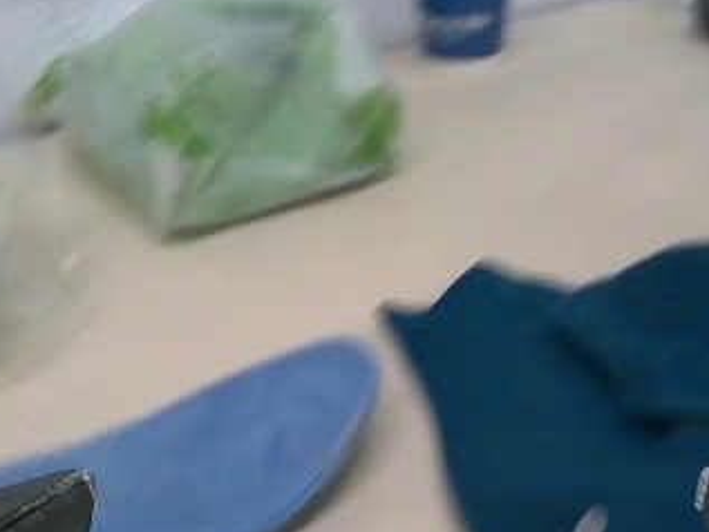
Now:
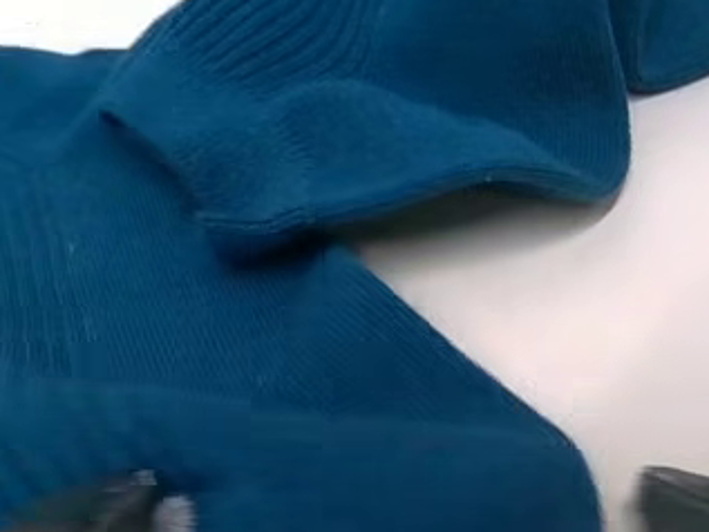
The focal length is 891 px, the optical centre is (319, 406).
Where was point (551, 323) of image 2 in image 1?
out of view
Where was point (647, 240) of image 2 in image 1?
out of view
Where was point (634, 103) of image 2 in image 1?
out of view
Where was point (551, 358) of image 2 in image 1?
out of view
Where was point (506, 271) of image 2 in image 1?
out of view
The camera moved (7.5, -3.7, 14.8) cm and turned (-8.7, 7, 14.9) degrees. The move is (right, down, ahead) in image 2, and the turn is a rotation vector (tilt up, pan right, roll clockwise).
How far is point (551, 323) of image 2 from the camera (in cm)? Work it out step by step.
Match in image 1: out of view, so can't triangulate
Depth by eye ≈ 12.8 cm
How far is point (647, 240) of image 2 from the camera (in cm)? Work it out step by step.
Match in image 1: out of view, so can't triangulate
Depth by eye ≈ 13.4 cm
